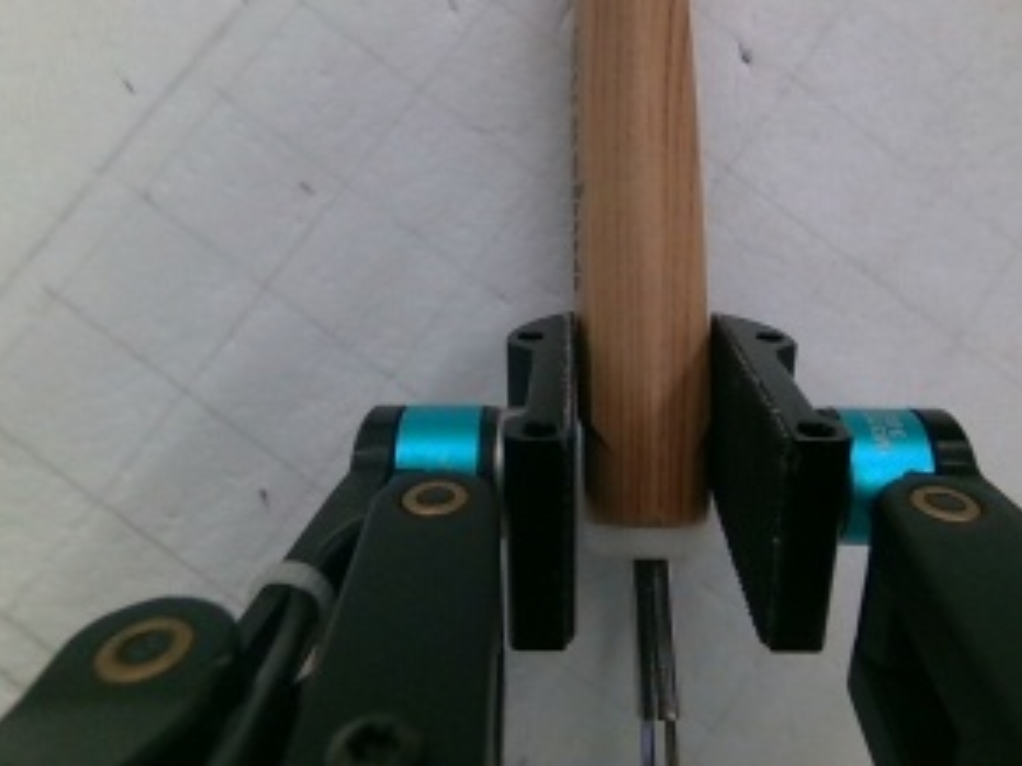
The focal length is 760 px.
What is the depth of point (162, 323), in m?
0.114
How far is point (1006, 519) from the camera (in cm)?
6.4
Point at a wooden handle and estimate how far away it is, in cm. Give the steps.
Position in the image: (638, 232)
Endpoints: (579, 227), (701, 227)
Apparent span = 701 − 579 = 122 px
Actual span ≈ 1.5 cm
Distance from the camera = focal length × actual span ÷ apparent span = 760 × 1.5 ÷ 122 = 9.3 cm
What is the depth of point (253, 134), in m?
0.118
